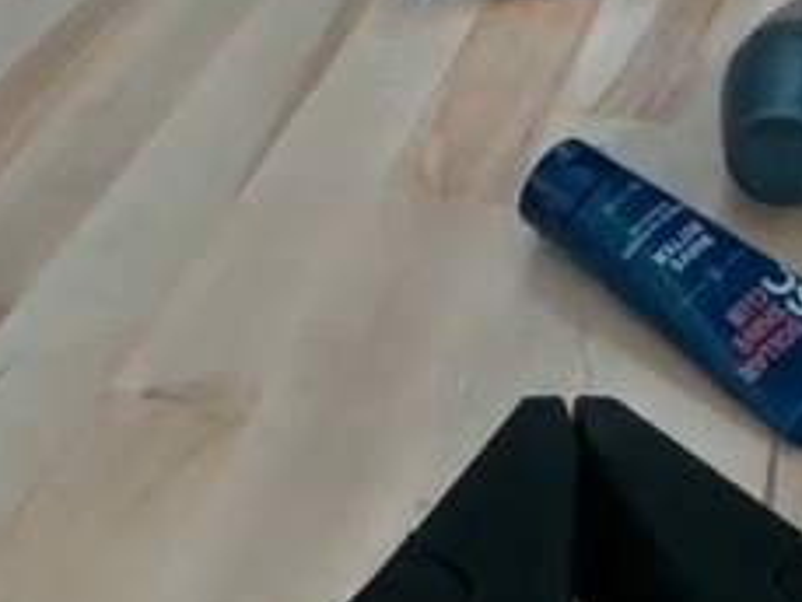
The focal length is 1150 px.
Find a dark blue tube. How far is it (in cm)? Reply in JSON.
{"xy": [779, 341], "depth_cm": 27.6}
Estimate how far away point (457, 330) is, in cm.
31.4
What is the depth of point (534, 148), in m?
0.367
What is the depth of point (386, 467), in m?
0.284
